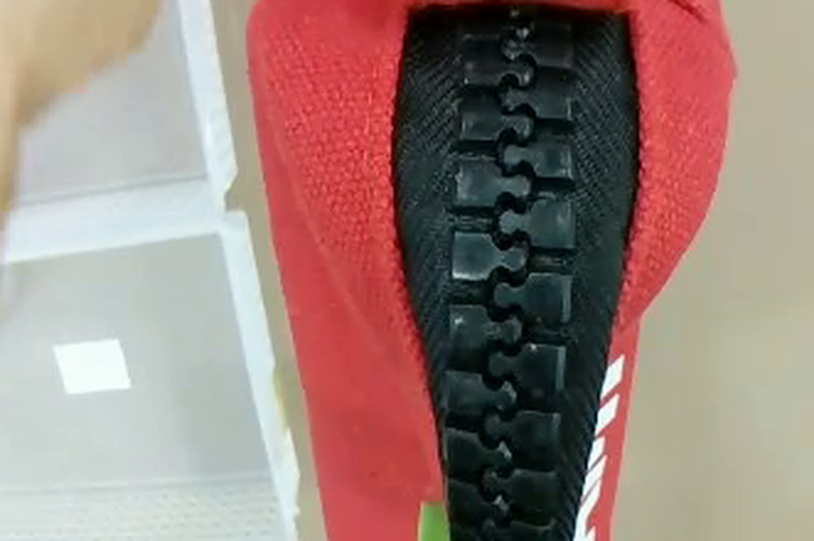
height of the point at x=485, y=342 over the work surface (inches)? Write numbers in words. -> Seventeen inches
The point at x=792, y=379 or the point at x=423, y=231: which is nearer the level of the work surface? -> The point at x=792, y=379
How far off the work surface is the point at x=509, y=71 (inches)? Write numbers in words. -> Seventeen inches
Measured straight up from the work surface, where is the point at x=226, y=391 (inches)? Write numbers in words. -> Zero inches
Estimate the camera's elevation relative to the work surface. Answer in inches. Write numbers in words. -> Twenty-one inches
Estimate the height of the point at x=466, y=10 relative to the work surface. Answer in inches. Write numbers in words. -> Seventeen inches
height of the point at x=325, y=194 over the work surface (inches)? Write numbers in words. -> Seventeen inches
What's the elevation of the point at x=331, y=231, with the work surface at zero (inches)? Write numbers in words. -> Seventeen inches
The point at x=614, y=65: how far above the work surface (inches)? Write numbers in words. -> Seventeen inches
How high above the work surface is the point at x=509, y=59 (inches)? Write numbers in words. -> Seventeen inches
